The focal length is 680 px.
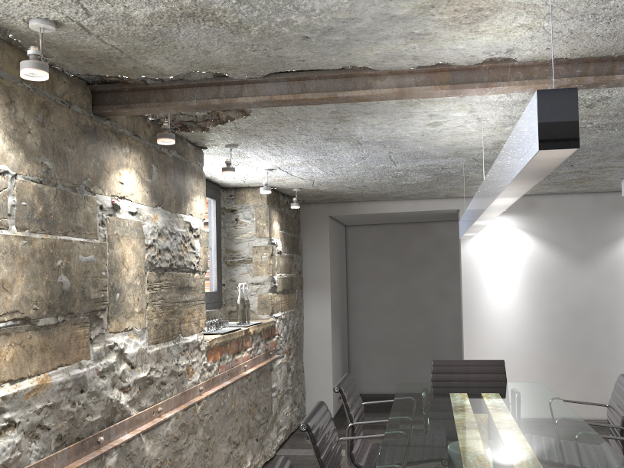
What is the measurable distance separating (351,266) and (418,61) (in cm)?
581

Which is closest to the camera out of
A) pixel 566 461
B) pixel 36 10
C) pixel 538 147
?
pixel 538 147

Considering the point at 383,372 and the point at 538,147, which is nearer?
the point at 538,147

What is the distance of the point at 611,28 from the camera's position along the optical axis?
208 cm

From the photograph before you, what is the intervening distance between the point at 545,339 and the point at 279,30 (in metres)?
5.16

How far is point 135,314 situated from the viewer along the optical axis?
9.64 ft

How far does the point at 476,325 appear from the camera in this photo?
6.50 meters

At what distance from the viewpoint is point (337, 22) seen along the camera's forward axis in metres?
2.01

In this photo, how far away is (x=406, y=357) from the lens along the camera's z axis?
7.93 m

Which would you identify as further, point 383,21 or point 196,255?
point 196,255

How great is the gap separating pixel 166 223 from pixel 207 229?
1885mm

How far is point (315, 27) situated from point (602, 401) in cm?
547

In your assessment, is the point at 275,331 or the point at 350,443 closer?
the point at 350,443

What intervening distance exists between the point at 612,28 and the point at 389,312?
6116 mm

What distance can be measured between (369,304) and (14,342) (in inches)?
243

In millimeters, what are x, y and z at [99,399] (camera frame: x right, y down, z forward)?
(-798, 625, 2567)

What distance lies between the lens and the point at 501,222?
6.52 m

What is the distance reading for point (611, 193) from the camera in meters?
6.36

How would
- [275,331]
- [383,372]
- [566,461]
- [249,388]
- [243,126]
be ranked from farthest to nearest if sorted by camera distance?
[383,372]
[275,331]
[249,388]
[243,126]
[566,461]

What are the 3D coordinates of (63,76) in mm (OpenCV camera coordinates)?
(-875, -556, 2441)

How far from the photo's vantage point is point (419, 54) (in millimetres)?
2307

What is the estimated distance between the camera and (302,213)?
6851mm

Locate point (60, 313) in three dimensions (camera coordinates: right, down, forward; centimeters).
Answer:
(-86, 27, 233)
